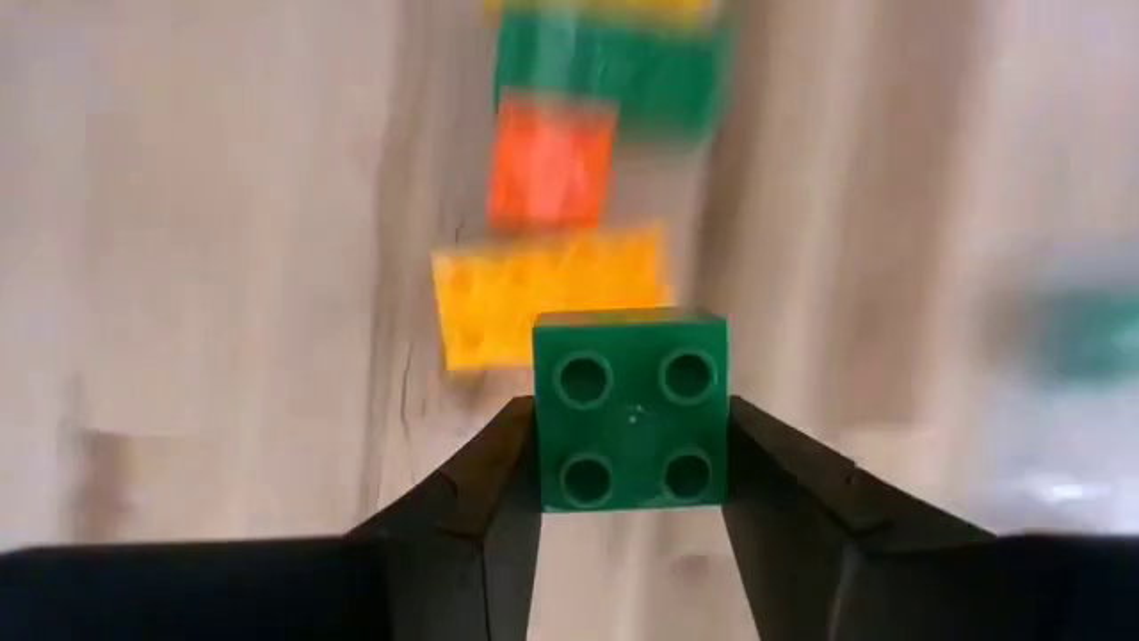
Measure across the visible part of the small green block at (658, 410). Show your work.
Physical size ≈ 3.0 cm
Opposite edges: (536, 413), (728, 409)
Apparent size = √((728 − 536)² + (413 − 409)²) = 192 px
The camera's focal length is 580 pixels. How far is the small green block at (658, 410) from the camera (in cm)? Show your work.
Distance from the camera = focal length × physical size ÷ apparent size = 580 × 3.0 ÷ 192 = 9.1 cm
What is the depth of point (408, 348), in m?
0.177
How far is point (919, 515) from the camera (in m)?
0.062
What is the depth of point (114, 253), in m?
0.168
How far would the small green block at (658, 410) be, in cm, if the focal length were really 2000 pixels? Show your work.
Distance from the camera = focal length × physical size ÷ apparent size = 2000 × 3.0 ÷ 192 = 31.2 cm
